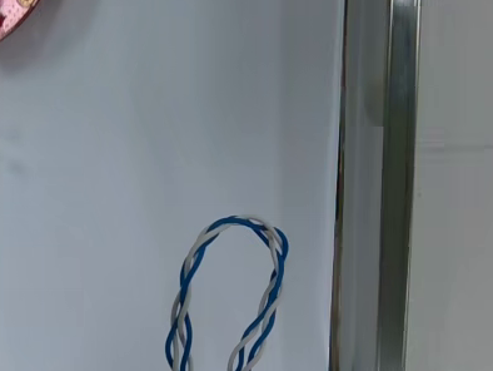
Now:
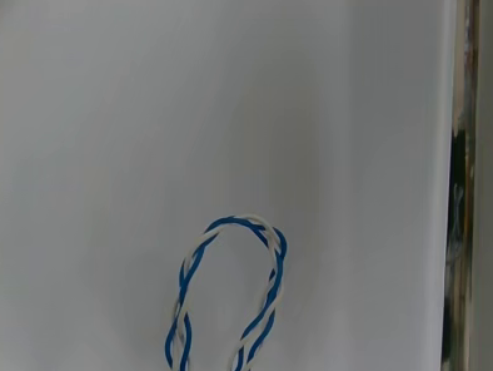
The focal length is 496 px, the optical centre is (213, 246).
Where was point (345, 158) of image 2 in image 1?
[278, 127]
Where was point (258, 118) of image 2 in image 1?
[227, 101]
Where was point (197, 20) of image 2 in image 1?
[193, 43]
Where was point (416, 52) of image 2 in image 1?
[321, 65]
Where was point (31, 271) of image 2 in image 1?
[91, 187]
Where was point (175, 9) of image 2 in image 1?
[181, 36]
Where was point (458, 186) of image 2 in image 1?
[345, 145]
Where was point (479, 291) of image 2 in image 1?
[355, 209]
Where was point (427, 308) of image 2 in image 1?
[326, 221]
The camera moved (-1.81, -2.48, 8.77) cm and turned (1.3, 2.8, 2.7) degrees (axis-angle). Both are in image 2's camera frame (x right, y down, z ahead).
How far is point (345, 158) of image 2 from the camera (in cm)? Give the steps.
Match in image 1: (278, 127)
Lens distortion: small
Without the rotation = (278, 127) rotated by (-1.3, -2.8, -2.7) degrees = (248, 137)
Disparity in x = 248 − 345 = -97 px
Pixels from centre = 248 − 213 = 35 px
Depth = (focal length × move right − pixels from centre × move ahead) / disparity = (496 × (-1.81) − 35 × 8.77) / (-97) = (-897.76 − 306.95) / (-97) = -1204.71 / (-97) = 12.4 cm
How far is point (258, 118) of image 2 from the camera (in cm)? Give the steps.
Match in image 1: (227, 101)
Lens distortion: small
Without the rotation = (227, 101) rotated by (-1.3, -2.8, -2.7) degrees = (196, 113)
Disparity in x = 196 − 258 = -62 px
Pixels from centre = 196 − 213 = -17 px
Depth = (focal length × move right − pixels from centre × move ahead) / disparity = (496 × (-1.81) − (-17) × 8.77) / (-62) = (-897.76 − (-149.09)) / (-62) = -748.67 / (-62) = 12.1 cm
